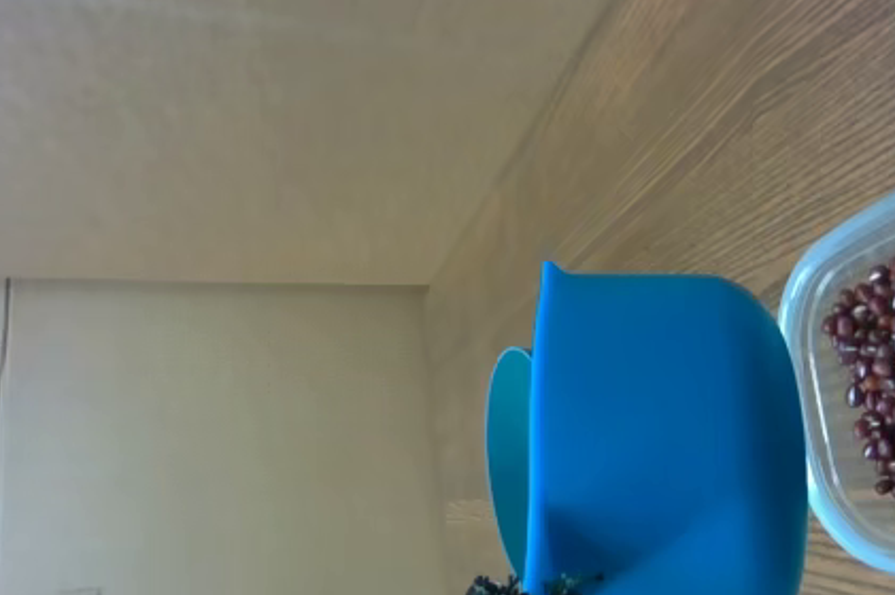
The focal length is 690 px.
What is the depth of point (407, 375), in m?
1.21
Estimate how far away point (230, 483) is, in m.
1.08
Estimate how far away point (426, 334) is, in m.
1.22
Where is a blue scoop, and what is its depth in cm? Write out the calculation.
Pixel: (668, 474)
Endpoints: (531, 462), (805, 471)
Apparent size = sqrt((805 - 531)^2 + (471 - 462)^2) = 274 px
True size: about 4.3 cm
Distance = focal length * true size / apparent size = 690 * 4.3 / 274 = 10.8 cm
